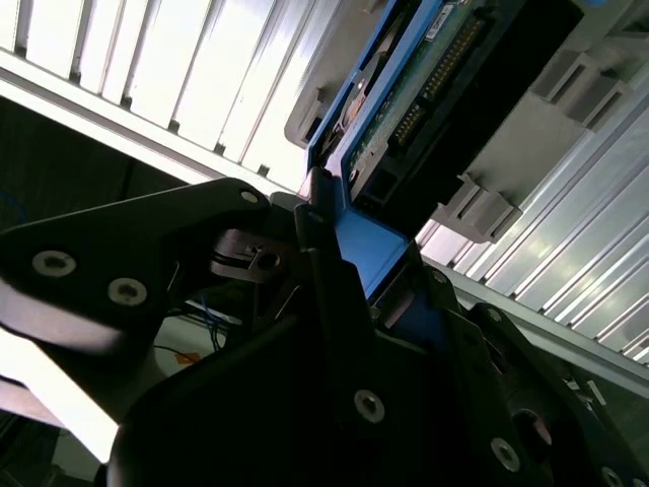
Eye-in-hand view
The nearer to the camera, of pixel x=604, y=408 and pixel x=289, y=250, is pixel x=289, y=250.
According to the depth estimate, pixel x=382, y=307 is 0.134 meters from the camera.
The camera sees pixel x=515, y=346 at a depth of 0.110 meters.
